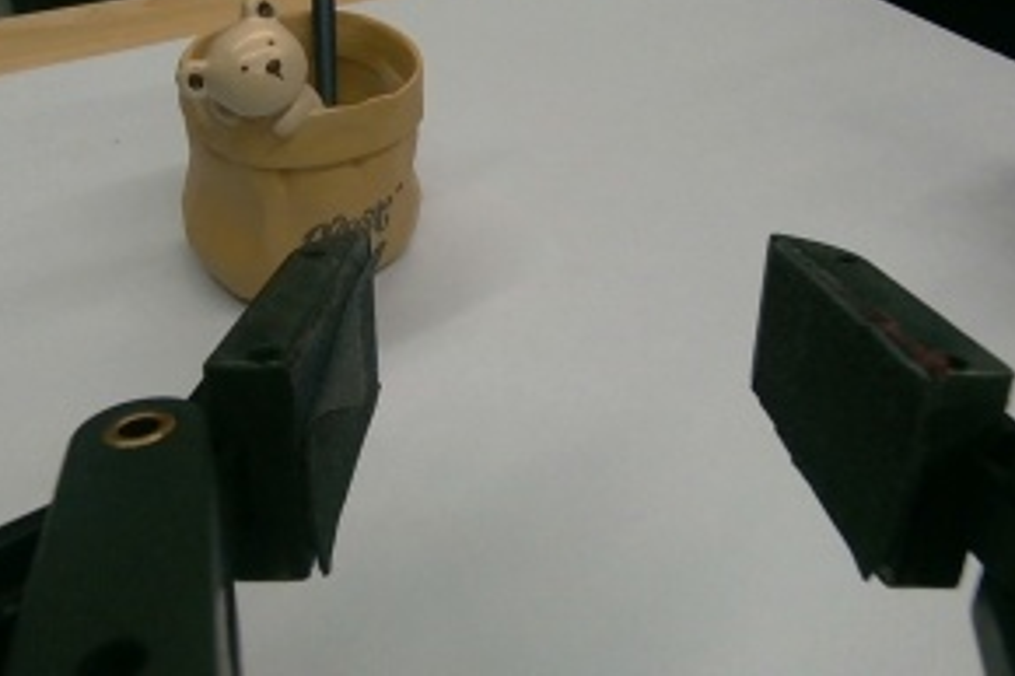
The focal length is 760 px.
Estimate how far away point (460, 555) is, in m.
0.211
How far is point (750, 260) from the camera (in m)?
0.328
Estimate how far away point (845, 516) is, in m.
0.082
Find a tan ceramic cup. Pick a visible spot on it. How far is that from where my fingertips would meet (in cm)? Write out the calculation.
Where the fingertips would meet: pixel (559, 306), depth ≈ 11.4 cm
Tan ceramic cup: pixel (278, 190), depth ≈ 23.6 cm
Forward = object depth - fingertip depth = 23.6 - 11.4 = 12.2 cm
Right of the fingertips ≈ -7.7 cm
Down from the fingertips ≈ -2.8 cm
Straight-line distance = √(forward² + right² + down²) = √(12.2² + (-7.7)² + (-2.8)²) = 14.7 cm
